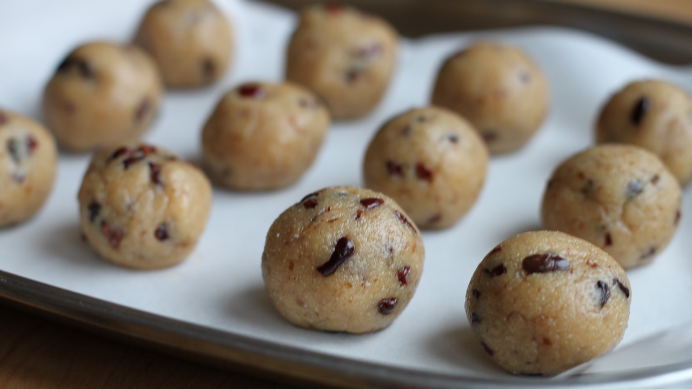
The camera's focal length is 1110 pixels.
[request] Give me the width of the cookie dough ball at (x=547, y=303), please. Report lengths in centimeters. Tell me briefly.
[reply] About 3.5 cm across.
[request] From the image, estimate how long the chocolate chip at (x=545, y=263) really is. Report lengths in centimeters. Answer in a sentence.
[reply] It measures roughly 1.0 cm.
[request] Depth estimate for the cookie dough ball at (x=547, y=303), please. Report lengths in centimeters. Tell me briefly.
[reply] 23.1 cm, roughly.
